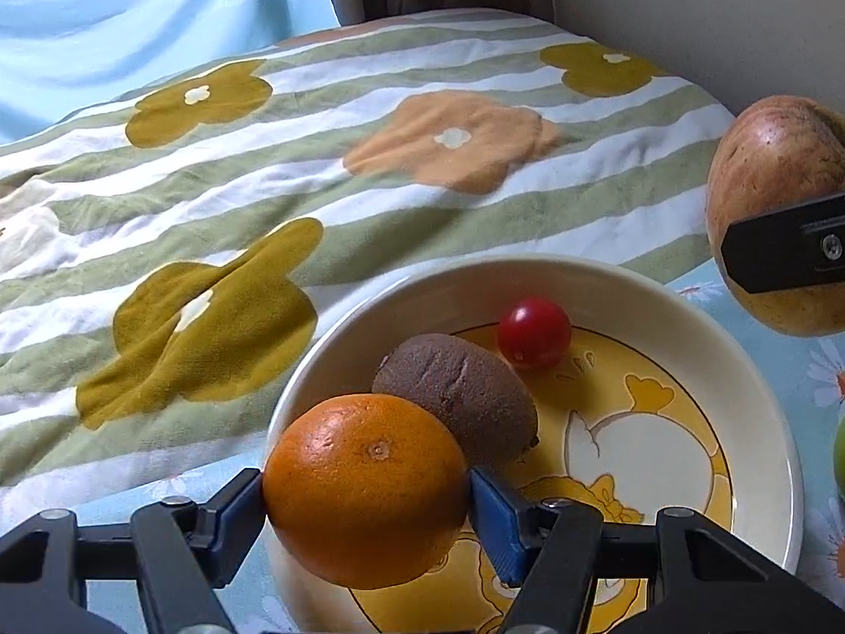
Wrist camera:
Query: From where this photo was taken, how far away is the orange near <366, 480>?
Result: Roughly 12.8 cm.
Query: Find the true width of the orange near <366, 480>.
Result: Roughly 5.0 cm.
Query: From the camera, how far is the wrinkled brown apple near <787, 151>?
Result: Roughly 9.9 cm.
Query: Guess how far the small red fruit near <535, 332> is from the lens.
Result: Roughly 22.3 cm.
